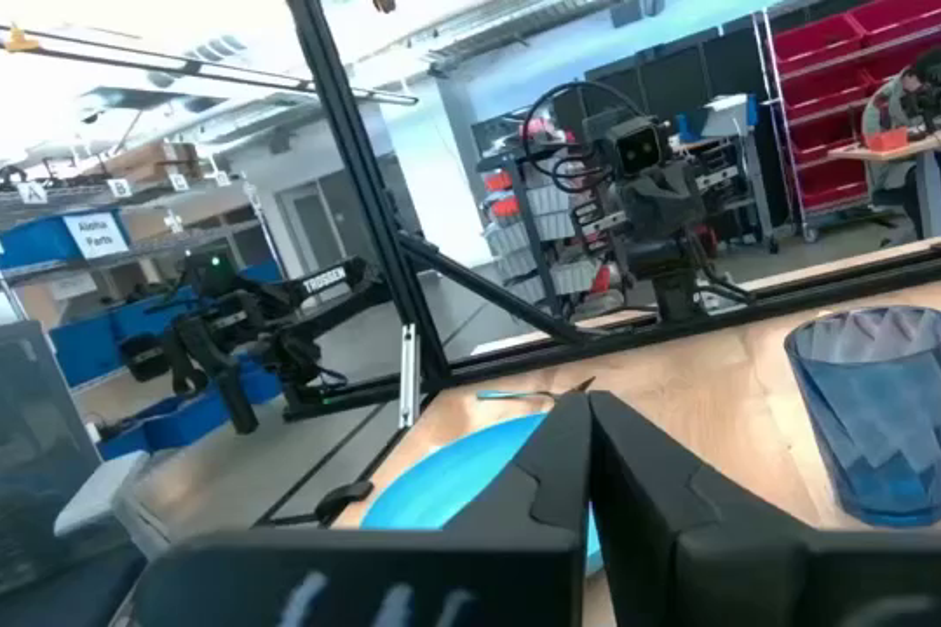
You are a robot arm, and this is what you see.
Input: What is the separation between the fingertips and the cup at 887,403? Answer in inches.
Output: 10.4 inches
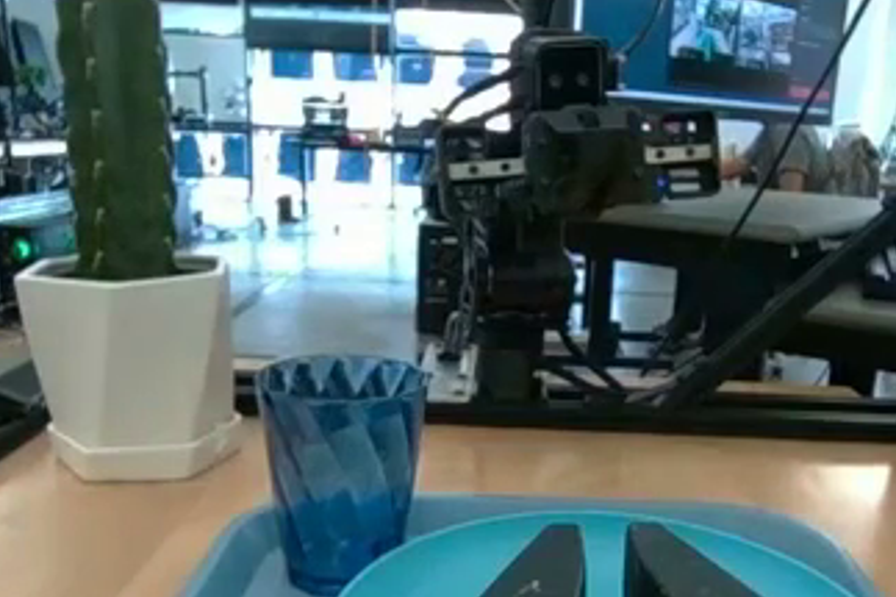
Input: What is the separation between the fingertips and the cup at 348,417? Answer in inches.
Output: 12.9 inches
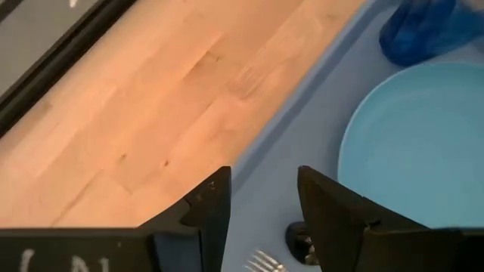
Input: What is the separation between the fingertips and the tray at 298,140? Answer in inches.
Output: 7.0 inches
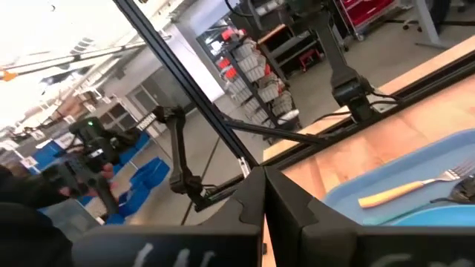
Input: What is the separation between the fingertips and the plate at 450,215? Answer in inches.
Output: 15.8 inches
